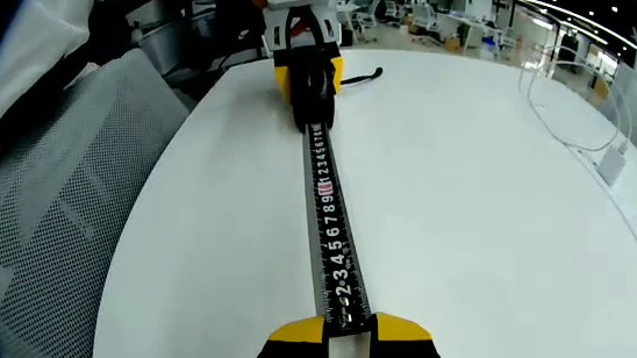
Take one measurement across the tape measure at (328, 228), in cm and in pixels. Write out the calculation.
True span ≈ 2.7 cm
Endpoints: (310, 232), (349, 225)
Span in the image = √((349 − 310)² + (232 − 225)²) = 40 px
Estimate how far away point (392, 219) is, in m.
0.178
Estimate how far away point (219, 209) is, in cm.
18.1
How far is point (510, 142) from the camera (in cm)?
25.9
